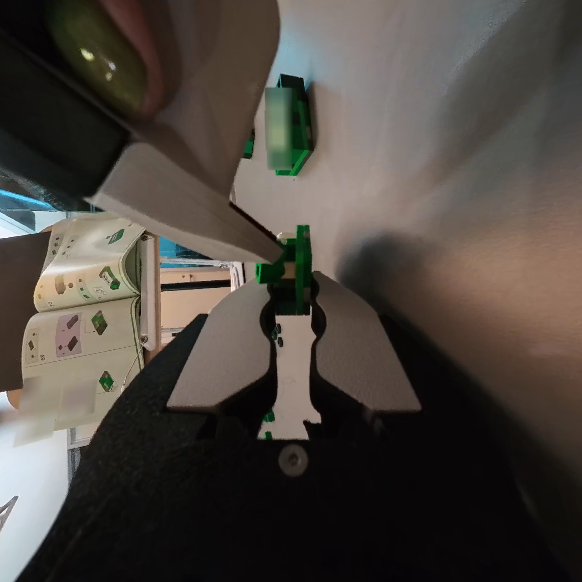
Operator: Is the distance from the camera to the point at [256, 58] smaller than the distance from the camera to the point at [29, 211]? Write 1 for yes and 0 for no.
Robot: 1
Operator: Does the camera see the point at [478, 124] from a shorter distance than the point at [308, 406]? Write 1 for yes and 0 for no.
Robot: 1
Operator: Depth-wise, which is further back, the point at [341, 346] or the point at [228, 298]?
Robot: the point at [228, 298]
